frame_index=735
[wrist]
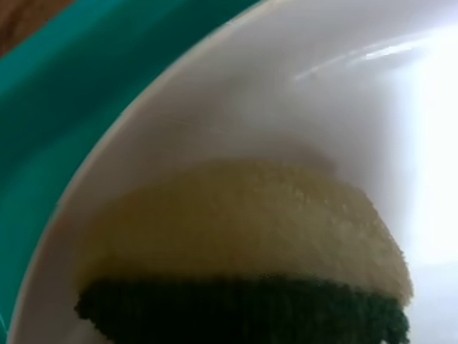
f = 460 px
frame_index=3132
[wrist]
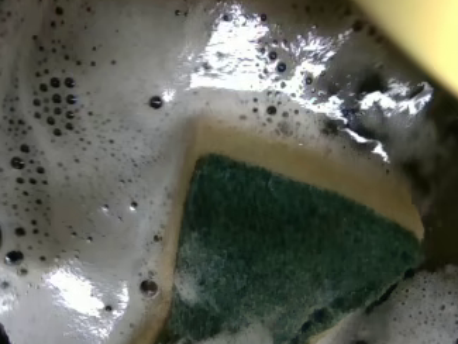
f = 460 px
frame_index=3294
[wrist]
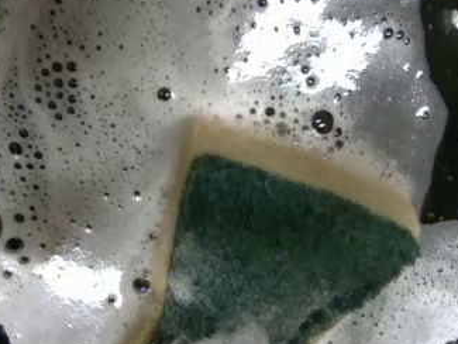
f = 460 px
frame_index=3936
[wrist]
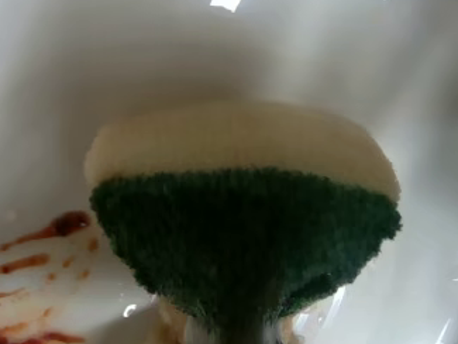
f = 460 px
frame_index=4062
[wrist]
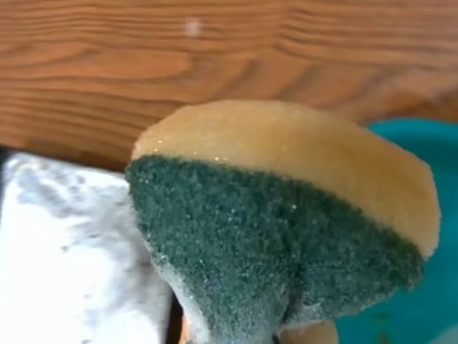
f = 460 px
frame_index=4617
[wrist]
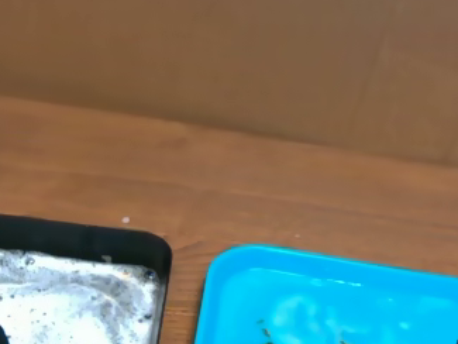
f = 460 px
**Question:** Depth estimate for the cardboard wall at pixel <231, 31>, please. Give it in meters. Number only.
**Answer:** 0.554

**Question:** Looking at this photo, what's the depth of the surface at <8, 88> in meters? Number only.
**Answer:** 0.620

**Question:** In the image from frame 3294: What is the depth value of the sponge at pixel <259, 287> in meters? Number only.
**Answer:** 0.096

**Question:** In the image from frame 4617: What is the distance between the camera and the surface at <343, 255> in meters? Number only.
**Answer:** 0.410

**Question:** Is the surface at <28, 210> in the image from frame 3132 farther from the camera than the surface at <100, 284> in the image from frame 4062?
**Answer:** no

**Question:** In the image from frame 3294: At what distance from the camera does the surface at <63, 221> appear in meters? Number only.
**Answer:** 0.111

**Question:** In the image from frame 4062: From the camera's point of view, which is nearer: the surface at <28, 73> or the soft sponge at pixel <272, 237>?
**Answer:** soft sponge at pixel <272, 237>

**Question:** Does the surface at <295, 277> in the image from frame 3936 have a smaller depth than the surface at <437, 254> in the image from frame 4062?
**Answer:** yes

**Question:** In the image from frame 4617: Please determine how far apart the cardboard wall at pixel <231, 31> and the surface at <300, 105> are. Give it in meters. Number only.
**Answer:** 0.128

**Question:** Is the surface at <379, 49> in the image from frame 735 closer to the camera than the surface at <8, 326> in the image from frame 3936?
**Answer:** yes

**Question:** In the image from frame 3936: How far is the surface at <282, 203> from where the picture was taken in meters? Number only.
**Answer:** 0.071

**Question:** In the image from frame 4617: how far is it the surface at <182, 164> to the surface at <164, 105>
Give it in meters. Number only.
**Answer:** 0.126

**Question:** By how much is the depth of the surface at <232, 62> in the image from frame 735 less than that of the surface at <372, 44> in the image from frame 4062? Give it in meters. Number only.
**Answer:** 0.102

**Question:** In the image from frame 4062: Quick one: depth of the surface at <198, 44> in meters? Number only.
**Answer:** 0.231

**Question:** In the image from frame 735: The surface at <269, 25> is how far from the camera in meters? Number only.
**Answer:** 0.075

